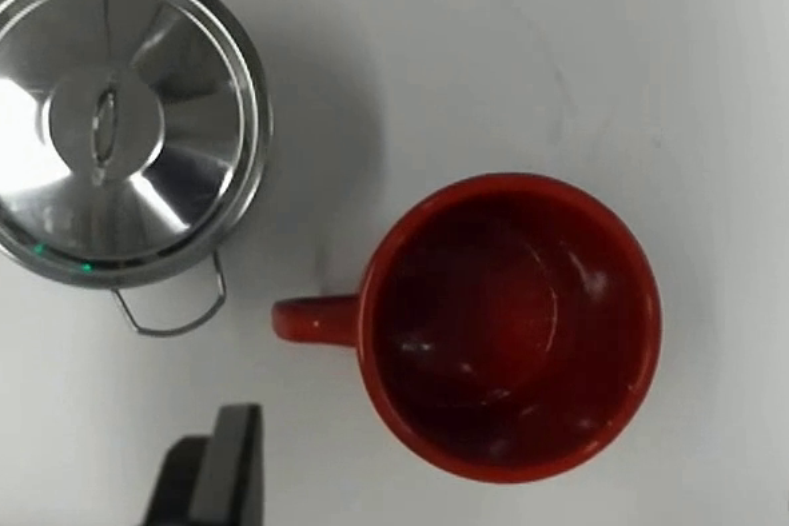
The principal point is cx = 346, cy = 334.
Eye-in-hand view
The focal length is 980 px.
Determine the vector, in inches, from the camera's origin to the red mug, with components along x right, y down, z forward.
[2.5, 0.0, 14.3]
